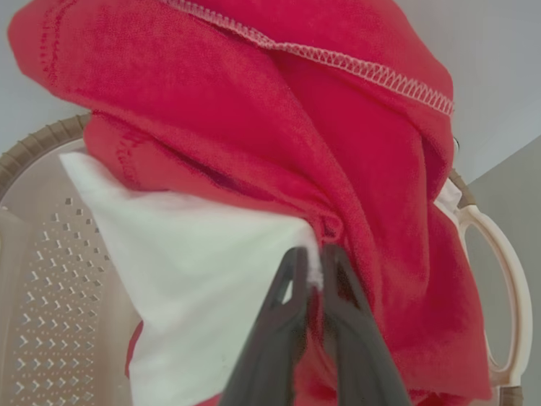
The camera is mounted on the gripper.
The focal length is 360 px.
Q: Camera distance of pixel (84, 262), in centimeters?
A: roughly 29.1 cm
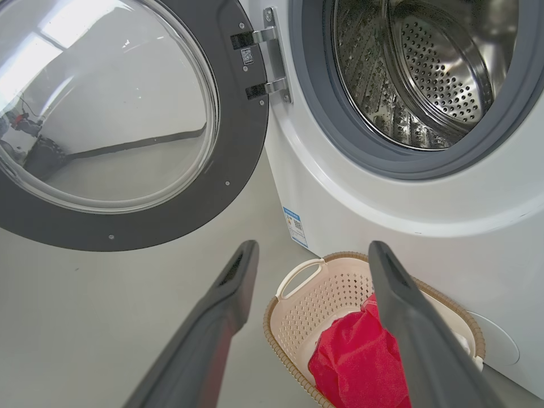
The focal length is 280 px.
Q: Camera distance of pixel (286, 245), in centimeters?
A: roughly 79.8 cm
